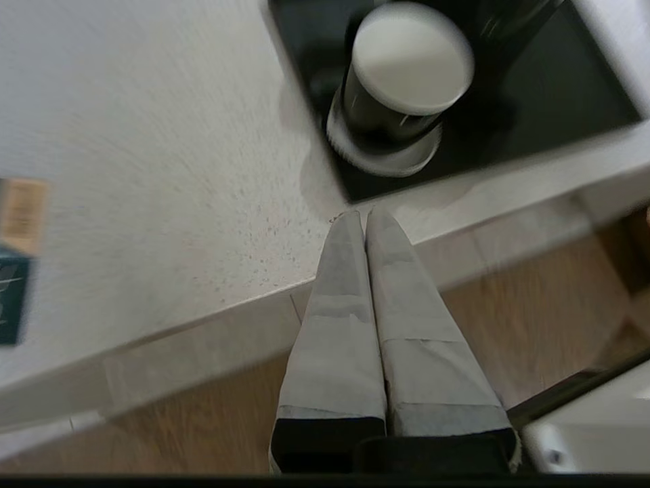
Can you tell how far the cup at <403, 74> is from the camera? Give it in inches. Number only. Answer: 12.7
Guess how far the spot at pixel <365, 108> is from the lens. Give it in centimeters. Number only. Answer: 33.1
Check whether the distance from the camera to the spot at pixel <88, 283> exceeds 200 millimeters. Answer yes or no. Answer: yes
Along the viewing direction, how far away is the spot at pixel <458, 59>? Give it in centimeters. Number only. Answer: 33.8
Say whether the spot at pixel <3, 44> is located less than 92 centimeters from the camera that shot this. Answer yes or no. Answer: yes
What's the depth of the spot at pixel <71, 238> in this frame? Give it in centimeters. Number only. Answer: 34.0
